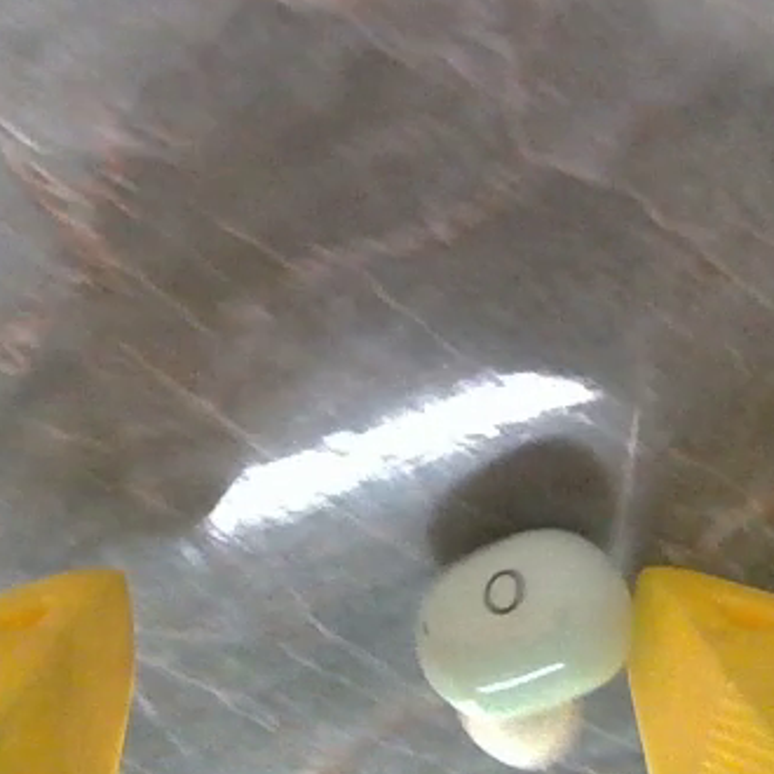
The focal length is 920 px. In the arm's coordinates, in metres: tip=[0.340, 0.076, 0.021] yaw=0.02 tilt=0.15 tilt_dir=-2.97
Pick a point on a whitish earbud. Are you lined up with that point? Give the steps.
Whitish earbud: at (521, 632)
Going straight down, the gripper lands at: (388, 574)
Offset right in the picture ≈ 0.014 m
Offset up in the picture ≈ 0.004 m
Picture right, in the arm's axes = (cos(yaw), sin(yaw)) = (cos(0.02), sin(0.02)) = (1.000, 0.020)
Picture up, in the arm's axes = (-sin(yaw), cos(yaw)) = (-0.020, 1.000)
Move = offset right · picture right + offset up · picture up = 0.014 · (1.000, 0.020) + 0.004 · (-0.020, 1.000) = (0.014, 0.004) m
Goal = tip + move = (0.340, 0.076) + (0.014, 0.004) = (0.354, 0.080) m
Length of the move = √(0.014² + 0.004²) = 0.015 m
Lined up (within 0.02 m)? 0.015 < 0.02, so yes
